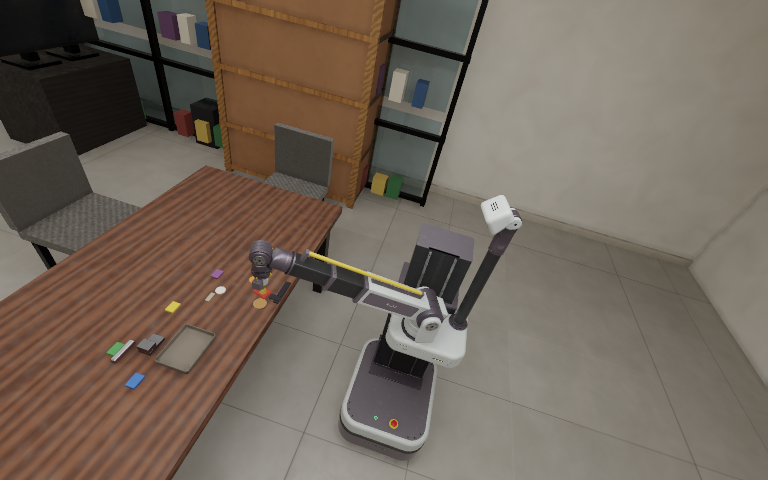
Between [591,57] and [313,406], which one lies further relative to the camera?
[591,57]

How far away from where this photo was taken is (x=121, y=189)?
3.191m

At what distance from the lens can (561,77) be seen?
3.201 m

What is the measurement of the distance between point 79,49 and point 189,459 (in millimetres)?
4011

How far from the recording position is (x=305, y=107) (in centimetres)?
310.5

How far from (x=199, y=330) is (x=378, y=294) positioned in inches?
31.03

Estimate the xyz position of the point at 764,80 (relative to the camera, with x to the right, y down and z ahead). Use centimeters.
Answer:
(313.9, -131.6, 286.4)

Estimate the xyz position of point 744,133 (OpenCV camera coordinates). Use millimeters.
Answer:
(3231, -954, 3111)

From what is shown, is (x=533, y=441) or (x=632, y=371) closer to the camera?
(x=533, y=441)

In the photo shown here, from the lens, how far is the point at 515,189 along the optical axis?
3952 millimetres

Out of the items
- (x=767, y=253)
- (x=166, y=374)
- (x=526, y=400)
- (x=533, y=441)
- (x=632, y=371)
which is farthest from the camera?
(x=767, y=253)

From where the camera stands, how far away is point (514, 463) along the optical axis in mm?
2016

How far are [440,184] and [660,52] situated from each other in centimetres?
225.1

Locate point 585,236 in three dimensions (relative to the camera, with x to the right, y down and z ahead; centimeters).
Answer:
(234.8, -4.1, 404.6)

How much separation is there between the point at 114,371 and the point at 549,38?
3769 millimetres

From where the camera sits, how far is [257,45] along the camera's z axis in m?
2.886

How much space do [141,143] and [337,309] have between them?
10.052 feet

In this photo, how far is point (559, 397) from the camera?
94.34 inches

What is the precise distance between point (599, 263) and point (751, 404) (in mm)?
1541

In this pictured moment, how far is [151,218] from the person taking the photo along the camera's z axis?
1.909 m

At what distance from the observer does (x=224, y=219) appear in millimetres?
2012

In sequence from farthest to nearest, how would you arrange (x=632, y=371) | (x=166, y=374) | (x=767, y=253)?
1. (x=767, y=253)
2. (x=632, y=371)
3. (x=166, y=374)

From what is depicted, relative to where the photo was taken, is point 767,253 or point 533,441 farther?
point 767,253
